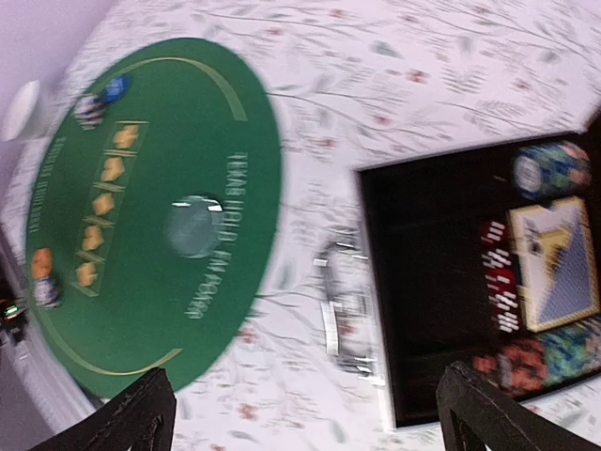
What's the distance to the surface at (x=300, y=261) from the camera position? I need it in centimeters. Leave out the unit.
26.8

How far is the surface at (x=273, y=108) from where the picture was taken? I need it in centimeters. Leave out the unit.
30.2

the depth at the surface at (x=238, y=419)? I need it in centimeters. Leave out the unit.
25.5

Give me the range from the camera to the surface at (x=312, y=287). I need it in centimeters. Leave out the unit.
26.1

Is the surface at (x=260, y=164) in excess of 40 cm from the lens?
no

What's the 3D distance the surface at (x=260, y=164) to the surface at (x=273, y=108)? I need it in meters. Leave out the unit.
0.061

